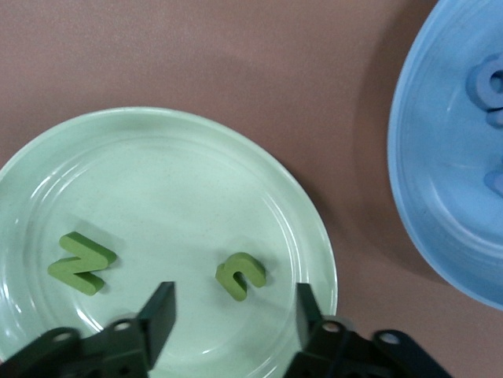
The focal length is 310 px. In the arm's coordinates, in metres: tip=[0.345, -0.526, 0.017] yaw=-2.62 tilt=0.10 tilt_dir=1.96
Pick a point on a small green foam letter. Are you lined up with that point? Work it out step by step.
Small green foam letter: at (241, 264)
Spot straight below the gripper: (236, 294)
Gap right in the picture ≈ 0.003 m
Gap up in the picture ≈ 0.020 m
Picture right, in the arm's axes = (cos(yaw), sin(yaw)) = (cos(-2.62), sin(-2.62)) = (-0.867, -0.498)
Picture up, in the arm's axes = (-sin(yaw), cos(yaw)) = (0.498, -0.867)
Move = gap right × picture right + gap up × picture up = 0.003 × (-0.867, -0.498) + 0.020 × (0.498, -0.867) = (0.007, -0.019) m
Goal = tip + move = (0.345, -0.526) + (0.007, -0.019) = (0.352, -0.545) m
Length of the move = √(0.007² + (-0.019)²) = 0.02025 m
Lined up (within 0.02 m)? 0.02025 ≥ 0.02, so no
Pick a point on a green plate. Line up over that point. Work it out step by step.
Green plate: at (163, 185)
Spot straight below the gripper: (236, 294)
Gap right in the picture ≈ -0.041 m
Gap up in the picture ≈ 0.064 m
Picture right, in the arm's axes = (cos(yaw), sin(yaw)) = (cos(-2.62), sin(-2.62)) = (-0.867, -0.498)
Picture up, in the arm's axes = (-sin(yaw), cos(yaw)) = (0.498, -0.867)
Move = gap right × picture right + gap up × picture up = -0.041 × (-0.867, -0.498) + 0.064 × (0.498, -0.867) = (0.067, -0.035) m
Goal = tip + move = (0.345, -0.526) + (0.067, -0.035) = (0.412, -0.561) m
Length of the move = √(0.067² + (-0.035)²) = 0.076 m
Lined up already (within 0.02 m)? 0.076 ≥ 0.02, so no
